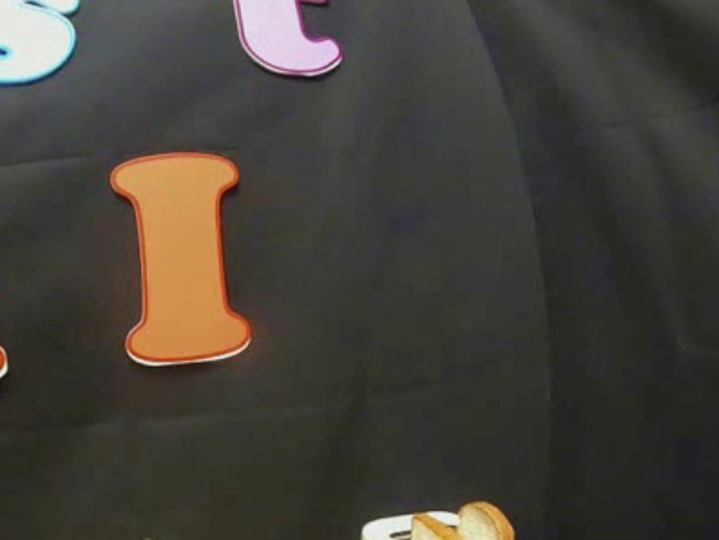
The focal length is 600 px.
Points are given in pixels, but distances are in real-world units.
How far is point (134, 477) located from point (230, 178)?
46.6cm

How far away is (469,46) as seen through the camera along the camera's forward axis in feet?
3.175

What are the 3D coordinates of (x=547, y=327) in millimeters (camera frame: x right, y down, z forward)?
(311, 91, 910)

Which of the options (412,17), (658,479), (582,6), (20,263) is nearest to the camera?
(20,263)

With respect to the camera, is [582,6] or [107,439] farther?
[582,6]

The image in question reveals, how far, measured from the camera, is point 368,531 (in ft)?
1.789

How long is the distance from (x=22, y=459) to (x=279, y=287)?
0.425 m

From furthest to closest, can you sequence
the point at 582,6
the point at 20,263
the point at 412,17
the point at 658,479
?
1. the point at 412,17
2. the point at 582,6
3. the point at 658,479
4. the point at 20,263

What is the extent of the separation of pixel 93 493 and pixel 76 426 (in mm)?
105

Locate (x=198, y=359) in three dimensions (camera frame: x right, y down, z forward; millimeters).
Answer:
(-203, 128, 705)

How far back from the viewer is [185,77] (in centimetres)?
75.3

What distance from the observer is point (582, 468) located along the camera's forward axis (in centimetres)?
82.1

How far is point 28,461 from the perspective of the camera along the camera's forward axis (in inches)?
23.68

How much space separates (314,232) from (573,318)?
0.428m

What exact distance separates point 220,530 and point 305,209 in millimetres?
508

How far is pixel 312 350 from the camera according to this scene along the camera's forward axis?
0.764 metres

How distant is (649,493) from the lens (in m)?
0.723

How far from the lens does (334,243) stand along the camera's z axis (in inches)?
31.37

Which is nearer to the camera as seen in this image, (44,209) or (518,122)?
(44,209)

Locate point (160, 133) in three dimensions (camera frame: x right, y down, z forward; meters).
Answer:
(-0.252, -0.216, 0.727)

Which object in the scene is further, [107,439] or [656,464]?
[656,464]

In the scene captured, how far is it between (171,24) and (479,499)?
3.070 feet

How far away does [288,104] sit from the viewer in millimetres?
805
